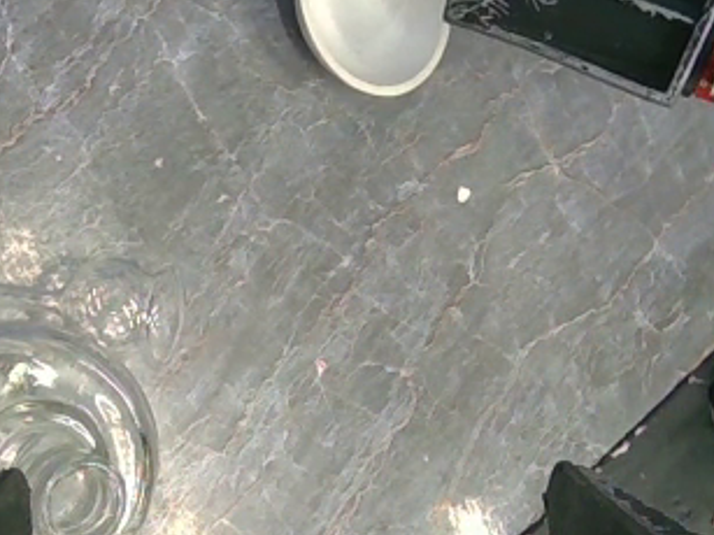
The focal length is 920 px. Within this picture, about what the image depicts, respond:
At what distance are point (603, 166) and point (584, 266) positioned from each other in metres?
0.048

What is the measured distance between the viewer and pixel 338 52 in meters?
0.328

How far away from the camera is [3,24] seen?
0.276 meters

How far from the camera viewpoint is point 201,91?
0.315 metres

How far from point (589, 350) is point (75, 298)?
0.249 metres

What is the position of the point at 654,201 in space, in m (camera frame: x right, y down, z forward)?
(0.145, -0.031, 0.462)

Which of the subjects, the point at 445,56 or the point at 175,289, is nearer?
the point at 175,289

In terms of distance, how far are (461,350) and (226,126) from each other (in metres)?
0.138

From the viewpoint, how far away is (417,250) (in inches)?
14.64

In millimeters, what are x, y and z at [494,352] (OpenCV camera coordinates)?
(59, 37, 397)

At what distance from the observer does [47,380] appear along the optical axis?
0.918 ft

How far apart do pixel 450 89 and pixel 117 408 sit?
187 millimetres

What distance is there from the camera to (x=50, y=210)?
283mm

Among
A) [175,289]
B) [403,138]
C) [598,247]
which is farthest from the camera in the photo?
[598,247]

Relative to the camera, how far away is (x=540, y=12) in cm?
30.4

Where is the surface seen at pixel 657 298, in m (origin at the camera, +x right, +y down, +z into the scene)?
(0.148, 0.017, 0.464)

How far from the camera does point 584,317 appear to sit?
0.432 metres

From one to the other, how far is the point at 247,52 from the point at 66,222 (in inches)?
3.53

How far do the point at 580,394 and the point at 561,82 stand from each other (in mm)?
142

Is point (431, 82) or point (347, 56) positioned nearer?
point (347, 56)

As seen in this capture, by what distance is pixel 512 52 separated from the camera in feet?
1.325

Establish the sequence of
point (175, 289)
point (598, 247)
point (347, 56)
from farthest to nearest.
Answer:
point (598, 247) → point (347, 56) → point (175, 289)

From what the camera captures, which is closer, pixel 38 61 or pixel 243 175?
pixel 38 61
